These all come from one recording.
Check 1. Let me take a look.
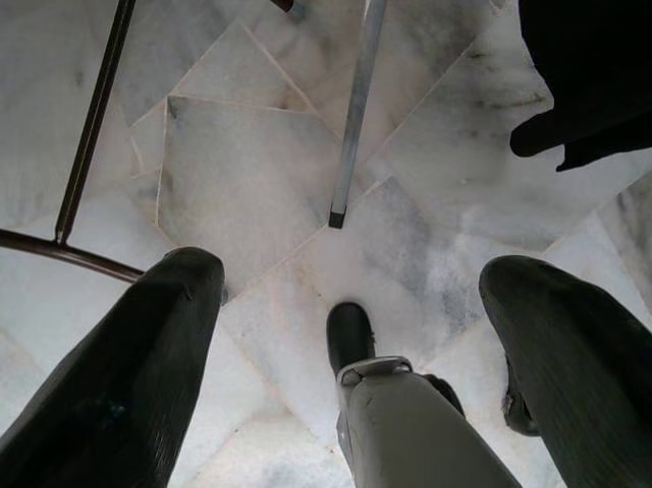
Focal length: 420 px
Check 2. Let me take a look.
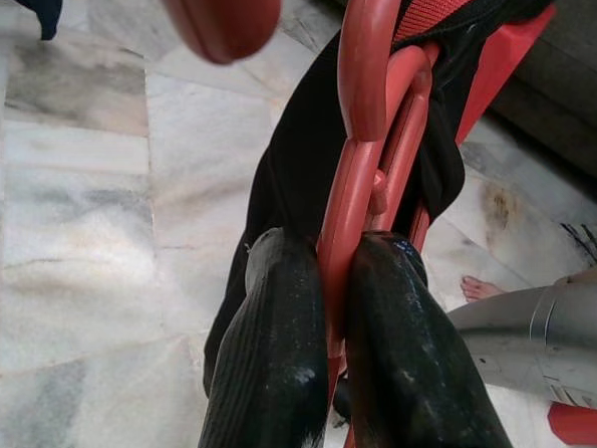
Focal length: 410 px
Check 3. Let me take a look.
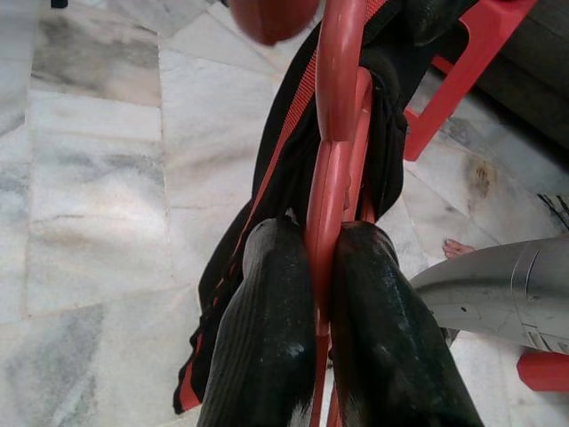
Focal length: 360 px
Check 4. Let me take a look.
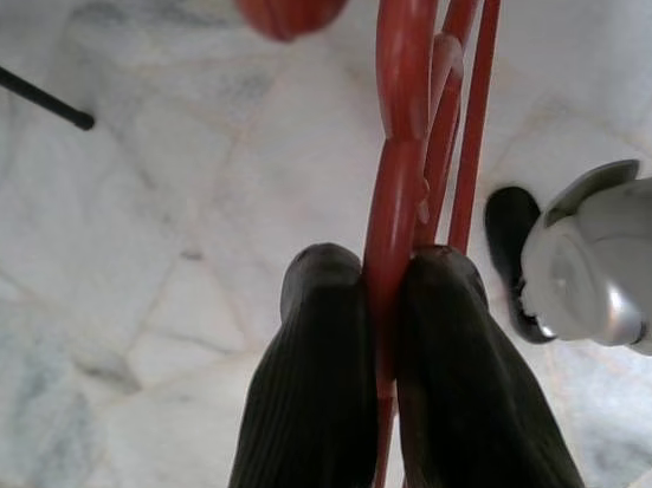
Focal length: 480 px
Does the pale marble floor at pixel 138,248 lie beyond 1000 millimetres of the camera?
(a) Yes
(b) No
b
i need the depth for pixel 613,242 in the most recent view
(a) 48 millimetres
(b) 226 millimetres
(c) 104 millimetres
b
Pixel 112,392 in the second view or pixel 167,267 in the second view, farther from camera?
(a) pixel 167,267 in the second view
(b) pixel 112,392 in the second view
a
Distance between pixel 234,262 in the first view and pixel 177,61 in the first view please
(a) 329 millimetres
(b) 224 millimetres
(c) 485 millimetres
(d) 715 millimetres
a
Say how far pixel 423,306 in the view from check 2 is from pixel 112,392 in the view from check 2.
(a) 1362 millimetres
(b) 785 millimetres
b
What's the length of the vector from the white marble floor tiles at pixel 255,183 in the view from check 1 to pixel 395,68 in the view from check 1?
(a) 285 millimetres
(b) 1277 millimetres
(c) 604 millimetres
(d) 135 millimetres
a
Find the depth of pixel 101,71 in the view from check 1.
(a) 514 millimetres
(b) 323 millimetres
a
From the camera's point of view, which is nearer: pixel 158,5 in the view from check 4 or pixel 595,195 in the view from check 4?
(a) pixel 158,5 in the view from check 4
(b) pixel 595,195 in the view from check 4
b
